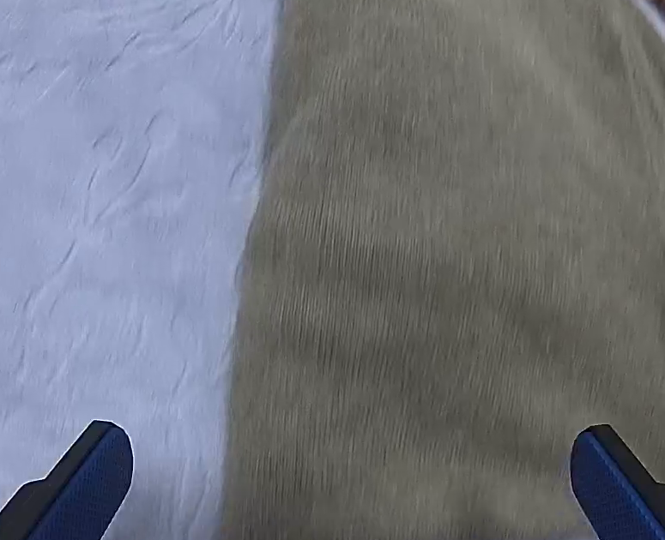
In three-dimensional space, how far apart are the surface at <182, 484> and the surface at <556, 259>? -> 0.137 meters.
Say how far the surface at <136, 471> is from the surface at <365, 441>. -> 0.067 meters.
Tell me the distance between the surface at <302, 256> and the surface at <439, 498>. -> 0.087 meters.
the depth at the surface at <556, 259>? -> 0.167 meters.
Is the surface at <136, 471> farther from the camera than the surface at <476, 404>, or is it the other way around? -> The surface at <476, 404>.
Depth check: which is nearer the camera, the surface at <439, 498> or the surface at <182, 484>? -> The surface at <182, 484>.
